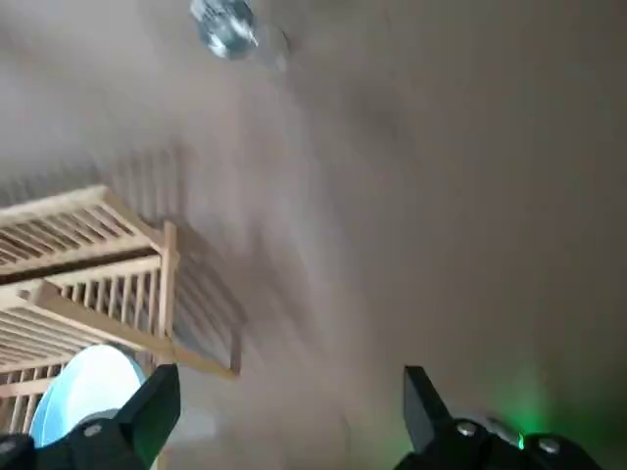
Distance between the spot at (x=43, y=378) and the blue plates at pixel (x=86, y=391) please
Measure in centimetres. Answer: ~10.8cm
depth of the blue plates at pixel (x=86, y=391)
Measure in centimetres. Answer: ~49.0cm
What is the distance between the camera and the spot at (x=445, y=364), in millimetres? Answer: ~616mm
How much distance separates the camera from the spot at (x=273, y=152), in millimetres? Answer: ~535mm
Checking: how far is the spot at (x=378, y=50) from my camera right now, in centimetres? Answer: ~48.0cm
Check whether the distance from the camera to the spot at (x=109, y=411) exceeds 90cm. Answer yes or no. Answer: No
